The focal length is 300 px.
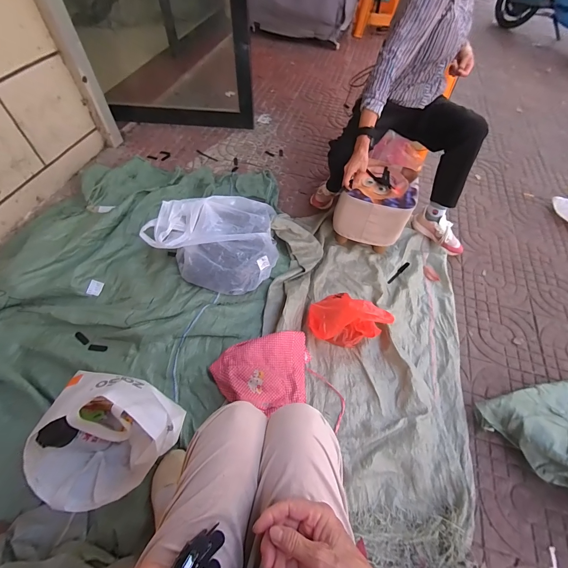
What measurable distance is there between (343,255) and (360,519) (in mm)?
795

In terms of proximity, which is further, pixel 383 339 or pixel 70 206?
pixel 70 206

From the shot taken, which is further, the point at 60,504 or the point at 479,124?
the point at 479,124

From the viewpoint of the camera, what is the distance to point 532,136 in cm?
165.4

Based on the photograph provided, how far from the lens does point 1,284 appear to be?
2.932 ft

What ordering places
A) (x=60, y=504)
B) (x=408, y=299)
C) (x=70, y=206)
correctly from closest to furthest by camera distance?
(x=60, y=504)
(x=408, y=299)
(x=70, y=206)

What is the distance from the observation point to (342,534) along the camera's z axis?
0.34 metres

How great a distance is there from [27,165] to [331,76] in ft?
5.81

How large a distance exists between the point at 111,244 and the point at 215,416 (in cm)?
84.3

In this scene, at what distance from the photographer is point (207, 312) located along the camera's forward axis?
3.166 feet

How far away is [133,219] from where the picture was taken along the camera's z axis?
1.12m

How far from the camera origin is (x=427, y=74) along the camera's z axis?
1001 millimetres

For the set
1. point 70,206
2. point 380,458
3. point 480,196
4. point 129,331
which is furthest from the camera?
point 480,196

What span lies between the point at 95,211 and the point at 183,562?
116.1 centimetres

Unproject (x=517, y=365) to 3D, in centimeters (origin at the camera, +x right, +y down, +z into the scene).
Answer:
(73.6, 25.8, 95.3)

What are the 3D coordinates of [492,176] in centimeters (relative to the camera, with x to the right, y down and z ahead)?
(101.2, -52.4, 146.8)

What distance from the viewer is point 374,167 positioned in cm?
109.3

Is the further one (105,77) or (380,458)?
(105,77)

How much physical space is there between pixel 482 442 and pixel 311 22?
2563 mm

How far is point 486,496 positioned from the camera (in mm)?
758

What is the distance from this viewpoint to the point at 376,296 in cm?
105.5

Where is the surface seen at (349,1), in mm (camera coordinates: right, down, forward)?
(435, -1882, 2013)

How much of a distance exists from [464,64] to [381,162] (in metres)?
0.40
